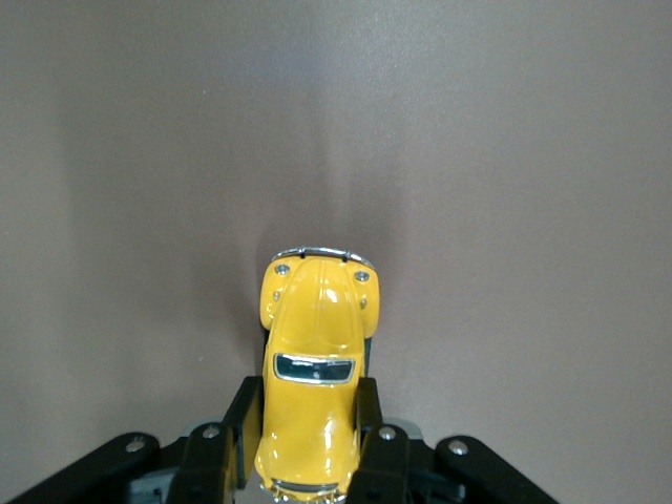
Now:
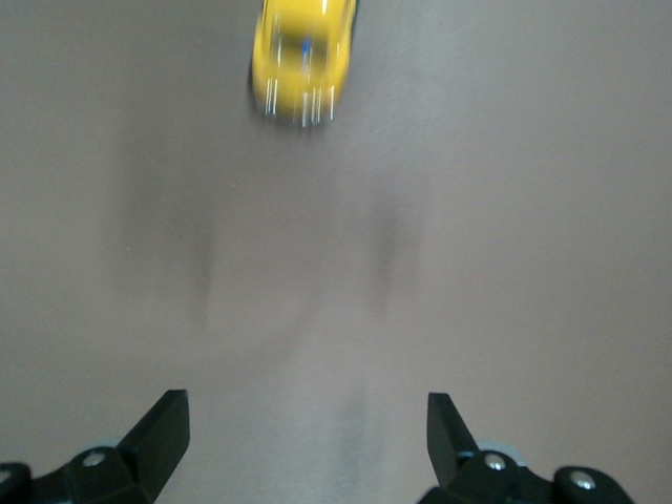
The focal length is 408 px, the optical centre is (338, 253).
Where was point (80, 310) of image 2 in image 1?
out of view
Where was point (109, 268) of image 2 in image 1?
out of view
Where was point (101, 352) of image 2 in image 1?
out of view
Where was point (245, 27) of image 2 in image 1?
[249, 339]
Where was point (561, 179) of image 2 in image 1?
[642, 409]
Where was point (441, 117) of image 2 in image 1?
[492, 378]
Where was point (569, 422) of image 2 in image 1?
out of view
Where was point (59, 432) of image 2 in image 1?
out of view
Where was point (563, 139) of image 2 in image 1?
[639, 365]
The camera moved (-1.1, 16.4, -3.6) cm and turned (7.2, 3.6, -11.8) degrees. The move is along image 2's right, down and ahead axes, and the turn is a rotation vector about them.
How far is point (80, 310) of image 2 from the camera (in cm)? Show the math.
Match in image 1: out of view, so can't triangulate
Depth by eye ≈ 20.0 cm
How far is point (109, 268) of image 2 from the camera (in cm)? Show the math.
Match in image 1: out of view, so can't triangulate
Depth by eye ≈ 20.1 cm
